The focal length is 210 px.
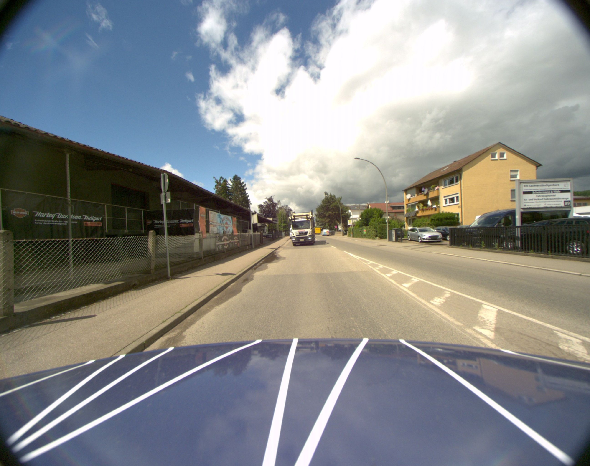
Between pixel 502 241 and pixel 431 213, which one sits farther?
pixel 431 213

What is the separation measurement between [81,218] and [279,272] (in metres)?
7.50

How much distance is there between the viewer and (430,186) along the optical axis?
36.8 meters

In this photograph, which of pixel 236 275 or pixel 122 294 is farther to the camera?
pixel 236 275

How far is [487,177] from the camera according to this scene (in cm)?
2776

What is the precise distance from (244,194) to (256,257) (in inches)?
2521

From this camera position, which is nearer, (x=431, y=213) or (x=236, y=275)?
(x=236, y=275)

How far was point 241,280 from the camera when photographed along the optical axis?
7.45 meters

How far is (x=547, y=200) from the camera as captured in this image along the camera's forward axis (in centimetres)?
1046

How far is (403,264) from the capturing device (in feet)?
31.4

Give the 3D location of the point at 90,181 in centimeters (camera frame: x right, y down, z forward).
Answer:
(-956, -248, 960)

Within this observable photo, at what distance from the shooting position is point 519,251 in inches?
414

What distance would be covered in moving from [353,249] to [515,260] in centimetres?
931

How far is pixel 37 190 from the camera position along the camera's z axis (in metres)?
7.67

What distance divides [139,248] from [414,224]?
124ft

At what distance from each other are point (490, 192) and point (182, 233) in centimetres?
3660

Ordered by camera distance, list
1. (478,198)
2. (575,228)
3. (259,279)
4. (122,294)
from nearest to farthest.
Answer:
(122,294) < (259,279) < (575,228) < (478,198)

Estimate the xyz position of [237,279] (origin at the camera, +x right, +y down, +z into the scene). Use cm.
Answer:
(-202, 152, 718)

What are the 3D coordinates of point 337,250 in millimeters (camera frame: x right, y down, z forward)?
(3208, 1216, 16126)

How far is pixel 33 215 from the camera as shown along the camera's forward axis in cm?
621

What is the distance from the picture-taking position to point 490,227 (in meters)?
13.2

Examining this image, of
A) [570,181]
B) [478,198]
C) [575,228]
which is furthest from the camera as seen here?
[478,198]

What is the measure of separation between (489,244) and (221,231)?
16268 millimetres
